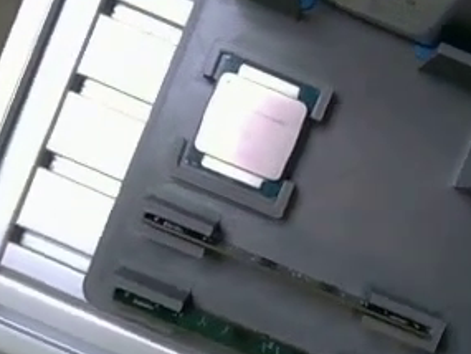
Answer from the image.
The width of the processor chip seen at (x=250, y=128) is 4.3 centimeters.
The camera depth at the processor chip seen at (x=250, y=128) is 29.0 centimeters.
